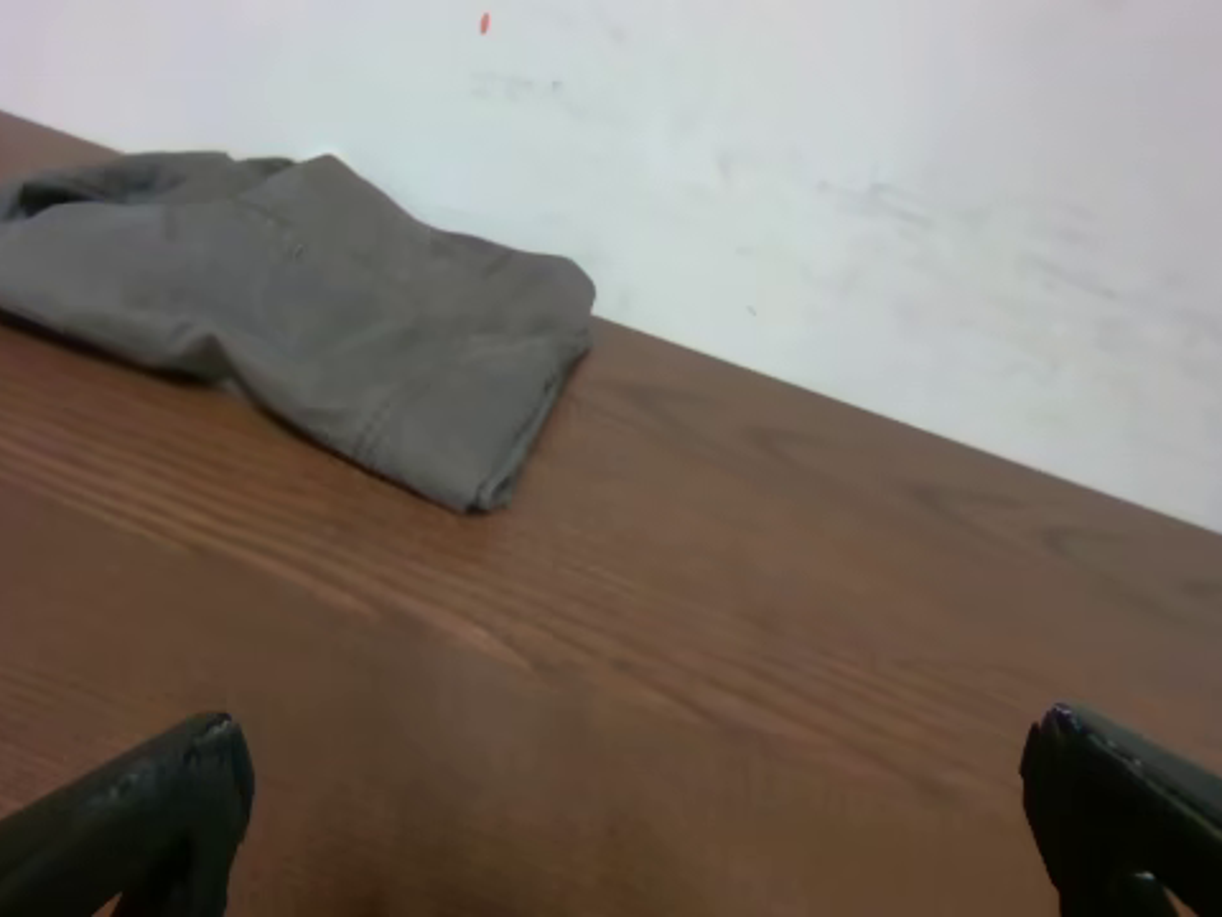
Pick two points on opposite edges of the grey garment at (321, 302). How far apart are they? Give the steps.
Real size ≈ 30.9 cm
Edge pixels: (32, 176), (550, 402)
Apparent size = √((550 - 32)² + (402 - 176)²) = 565 px
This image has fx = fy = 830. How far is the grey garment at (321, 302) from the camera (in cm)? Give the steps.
Depth = focal length × real size / apparent size = 830 × 30.9 / 565 = 45.4 cm
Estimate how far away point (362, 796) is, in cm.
25.5
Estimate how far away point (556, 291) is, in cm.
50.5
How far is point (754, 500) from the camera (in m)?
0.469
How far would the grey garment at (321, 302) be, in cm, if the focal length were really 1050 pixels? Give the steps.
Depth = focal length × real size / apparent size = 1050 × 30.9 / 565 = 57.4 cm
